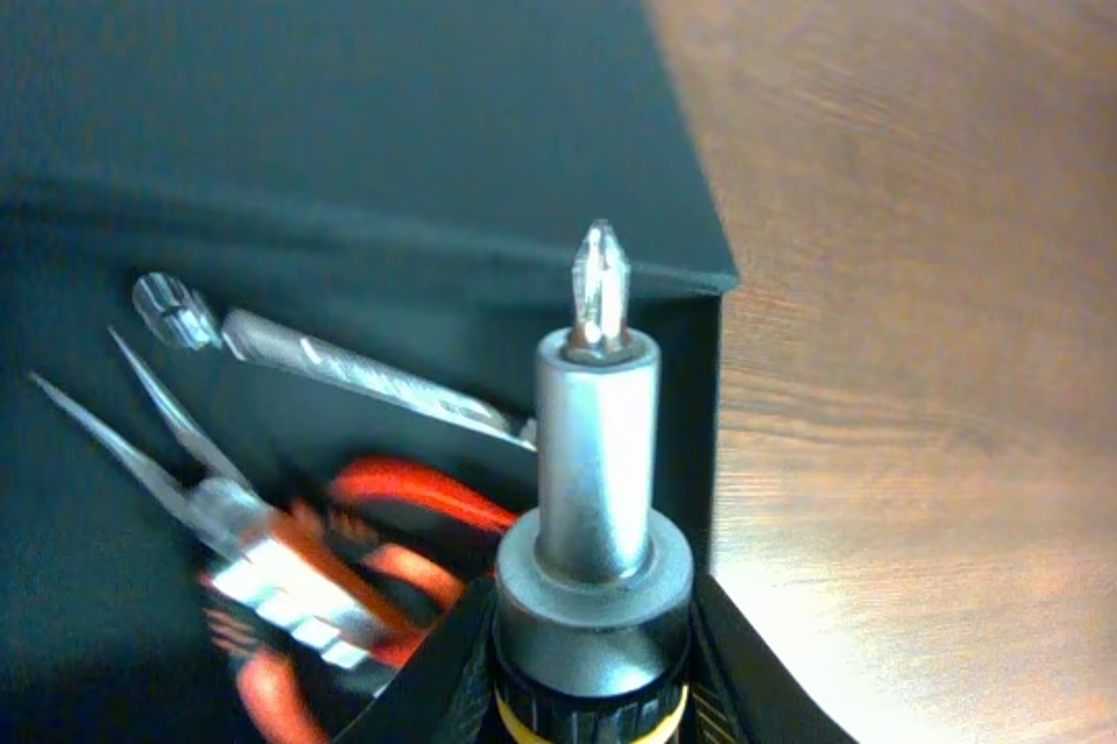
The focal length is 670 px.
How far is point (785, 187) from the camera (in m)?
0.339
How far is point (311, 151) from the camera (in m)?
0.157
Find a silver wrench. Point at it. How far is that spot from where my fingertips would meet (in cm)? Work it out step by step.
Where the fingertips would meet: at (590, 610), depth ≈ 9.5 cm
Silver wrench: at (267, 344), depth ≈ 21.6 cm
Forward = object depth - fingertip depth = 21.6 - 9.5 = 12.1 cm
Right of the fingertips ≈ -10.5 cm
Down from the fingertips ≈ -4.3 cm
Distance = √(forward² + right² + down²) = √(12.1² + (-10.5)² + (-4.3)²) = 16.6 cm
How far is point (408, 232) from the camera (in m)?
0.164
